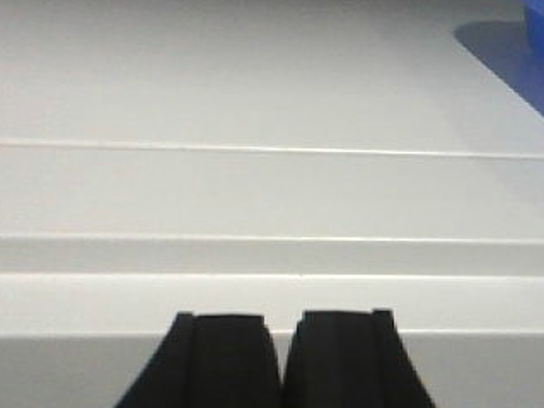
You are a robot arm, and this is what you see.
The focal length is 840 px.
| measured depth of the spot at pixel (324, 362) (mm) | 101 |
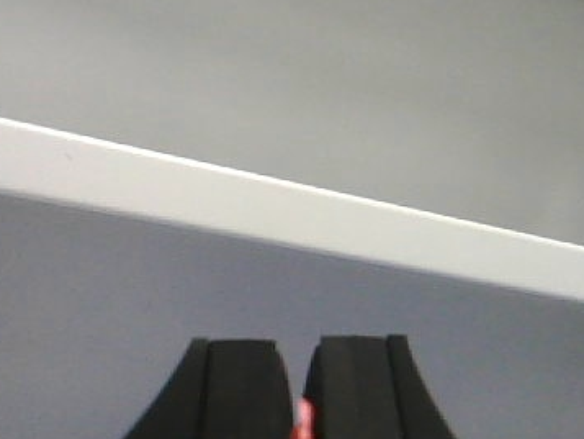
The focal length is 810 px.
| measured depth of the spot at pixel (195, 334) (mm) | 556 |
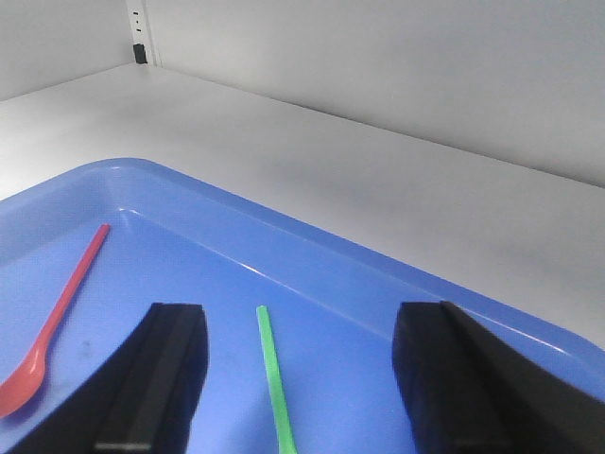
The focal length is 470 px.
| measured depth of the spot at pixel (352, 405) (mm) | 194 |
